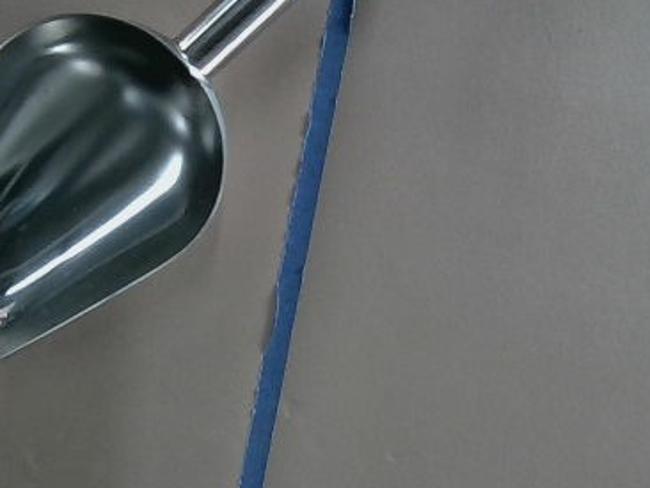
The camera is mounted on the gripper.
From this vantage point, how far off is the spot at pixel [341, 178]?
33.8 cm
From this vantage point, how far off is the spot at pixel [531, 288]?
35.1 cm
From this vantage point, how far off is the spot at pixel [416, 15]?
32.9 cm
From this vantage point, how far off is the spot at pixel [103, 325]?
34.1 cm
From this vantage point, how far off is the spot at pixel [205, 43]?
28.0 cm
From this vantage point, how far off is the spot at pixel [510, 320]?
35.3 cm
